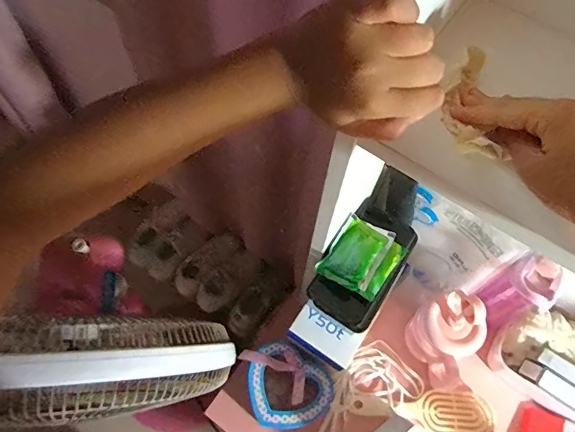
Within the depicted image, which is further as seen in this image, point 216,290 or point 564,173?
point 216,290

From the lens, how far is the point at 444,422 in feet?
2.25

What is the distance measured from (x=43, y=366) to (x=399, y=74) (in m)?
0.39

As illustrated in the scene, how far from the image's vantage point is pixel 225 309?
4.442ft

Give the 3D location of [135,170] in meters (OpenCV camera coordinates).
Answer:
(-0.098, -0.030, 0.278)

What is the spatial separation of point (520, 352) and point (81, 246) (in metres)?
0.68

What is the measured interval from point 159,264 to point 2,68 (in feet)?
2.67

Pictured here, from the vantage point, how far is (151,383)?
1.449ft

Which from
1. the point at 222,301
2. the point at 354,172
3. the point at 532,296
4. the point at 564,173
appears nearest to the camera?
the point at 564,173

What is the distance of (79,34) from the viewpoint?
4.207 ft

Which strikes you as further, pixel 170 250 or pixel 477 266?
pixel 170 250

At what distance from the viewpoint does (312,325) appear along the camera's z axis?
617 millimetres

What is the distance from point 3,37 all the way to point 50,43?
0.468 ft

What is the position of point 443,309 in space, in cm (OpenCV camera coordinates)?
(23.3, 13.9, 64.5)

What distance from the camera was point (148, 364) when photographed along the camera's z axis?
0.44m

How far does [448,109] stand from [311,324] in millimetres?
378

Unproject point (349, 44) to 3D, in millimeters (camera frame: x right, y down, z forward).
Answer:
(35, -98, 243)

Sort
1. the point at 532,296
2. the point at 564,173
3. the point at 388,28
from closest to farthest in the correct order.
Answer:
the point at 388,28 → the point at 564,173 → the point at 532,296

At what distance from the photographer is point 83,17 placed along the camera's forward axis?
4.044 feet

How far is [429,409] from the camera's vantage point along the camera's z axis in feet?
2.27

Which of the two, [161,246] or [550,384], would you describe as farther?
[161,246]

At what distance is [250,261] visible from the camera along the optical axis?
139.2 cm

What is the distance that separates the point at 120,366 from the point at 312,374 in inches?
12.36
